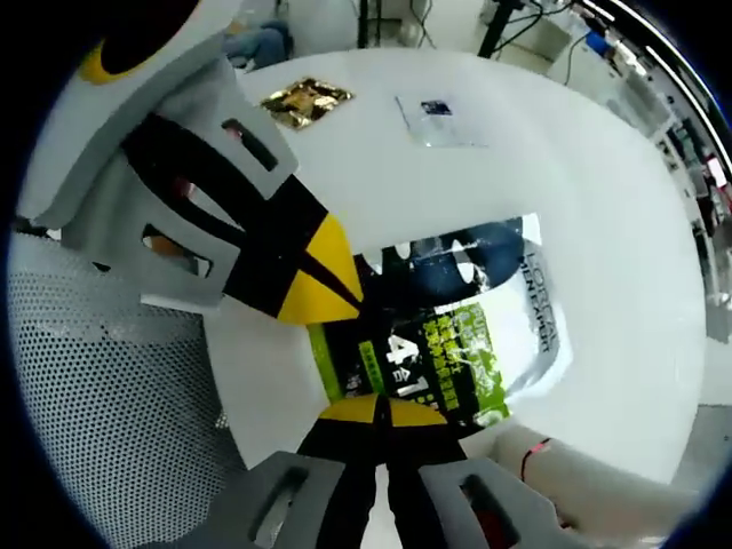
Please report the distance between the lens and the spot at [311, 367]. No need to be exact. 12 cm
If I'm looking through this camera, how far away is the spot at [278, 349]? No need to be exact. 12 cm
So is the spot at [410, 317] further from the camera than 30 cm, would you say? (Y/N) N
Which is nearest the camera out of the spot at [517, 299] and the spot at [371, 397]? the spot at [371, 397]
